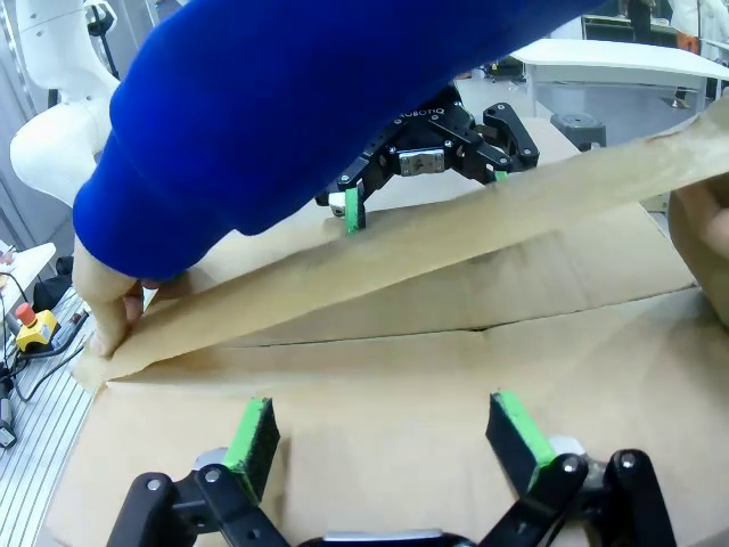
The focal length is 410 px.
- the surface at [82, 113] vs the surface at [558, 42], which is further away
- the surface at [558, 42]
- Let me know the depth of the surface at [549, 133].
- 612 millimeters
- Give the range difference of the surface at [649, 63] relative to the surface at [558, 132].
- 454 millimeters
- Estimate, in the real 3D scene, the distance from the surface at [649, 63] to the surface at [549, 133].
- 985 millimeters
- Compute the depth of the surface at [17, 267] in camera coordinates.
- 753 millimeters
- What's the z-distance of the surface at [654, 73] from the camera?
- 1036 millimeters
